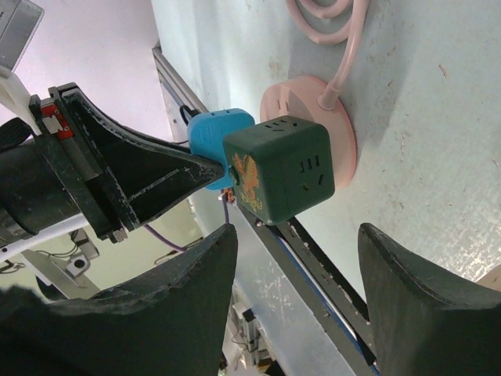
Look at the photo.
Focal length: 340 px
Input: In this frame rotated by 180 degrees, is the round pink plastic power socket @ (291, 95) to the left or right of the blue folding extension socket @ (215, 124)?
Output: left
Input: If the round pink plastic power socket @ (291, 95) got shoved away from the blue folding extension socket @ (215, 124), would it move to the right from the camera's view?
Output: yes
